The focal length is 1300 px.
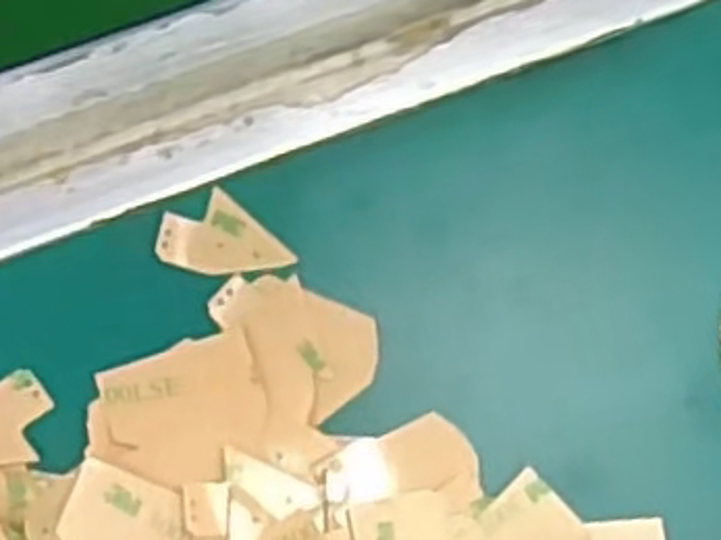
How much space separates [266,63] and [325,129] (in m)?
0.018

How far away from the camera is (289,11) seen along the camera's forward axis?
27.1 centimetres

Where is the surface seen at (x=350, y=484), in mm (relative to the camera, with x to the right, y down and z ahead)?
(-2, 40, 243)

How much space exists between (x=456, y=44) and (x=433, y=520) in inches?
3.87

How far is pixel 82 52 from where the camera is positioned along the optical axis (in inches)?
10.36

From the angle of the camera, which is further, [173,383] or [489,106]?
[489,106]

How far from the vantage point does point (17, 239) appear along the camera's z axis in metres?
0.252

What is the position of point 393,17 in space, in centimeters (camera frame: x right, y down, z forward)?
(0.7, -5.3, 27.3)

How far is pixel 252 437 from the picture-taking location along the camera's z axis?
0.243 metres

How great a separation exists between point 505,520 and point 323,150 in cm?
8.1

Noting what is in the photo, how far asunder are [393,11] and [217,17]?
37 millimetres

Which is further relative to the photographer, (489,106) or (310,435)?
(489,106)

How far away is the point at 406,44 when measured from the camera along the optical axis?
272mm

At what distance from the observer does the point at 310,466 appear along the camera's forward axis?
0.796ft

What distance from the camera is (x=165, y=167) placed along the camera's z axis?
0.852ft

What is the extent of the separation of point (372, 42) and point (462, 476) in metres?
0.091

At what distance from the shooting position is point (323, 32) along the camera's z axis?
0.270m

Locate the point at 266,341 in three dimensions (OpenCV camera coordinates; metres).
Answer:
(-0.018, 0.014, 0.250)

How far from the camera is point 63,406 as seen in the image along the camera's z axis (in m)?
0.243

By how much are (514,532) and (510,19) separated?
106 mm
